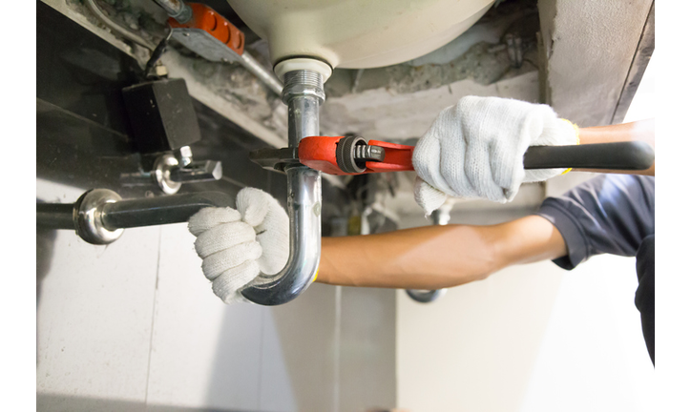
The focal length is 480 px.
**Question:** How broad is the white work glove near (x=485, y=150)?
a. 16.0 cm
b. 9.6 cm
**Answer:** b. 9.6 cm

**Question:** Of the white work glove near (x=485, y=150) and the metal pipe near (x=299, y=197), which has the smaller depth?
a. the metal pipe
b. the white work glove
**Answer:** b. the white work glove

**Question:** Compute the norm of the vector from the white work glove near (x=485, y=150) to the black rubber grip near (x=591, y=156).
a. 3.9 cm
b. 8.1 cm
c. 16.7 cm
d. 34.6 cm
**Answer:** b. 8.1 cm

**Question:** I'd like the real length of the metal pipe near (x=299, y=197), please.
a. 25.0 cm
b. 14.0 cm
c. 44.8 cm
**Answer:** a. 25.0 cm

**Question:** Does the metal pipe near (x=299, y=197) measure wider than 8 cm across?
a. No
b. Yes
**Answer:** a. No

